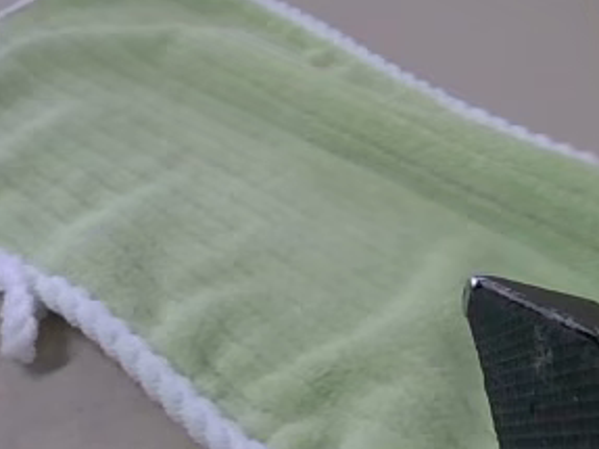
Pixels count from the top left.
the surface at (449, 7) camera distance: 40.8 cm.
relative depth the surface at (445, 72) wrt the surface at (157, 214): 7.7 cm.
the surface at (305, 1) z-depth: 41.9 cm.
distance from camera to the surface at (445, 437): 20.8 cm.
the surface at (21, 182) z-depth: 29.4 cm.
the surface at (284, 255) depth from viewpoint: 26.5 cm.
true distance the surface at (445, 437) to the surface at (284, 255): 8.2 cm.
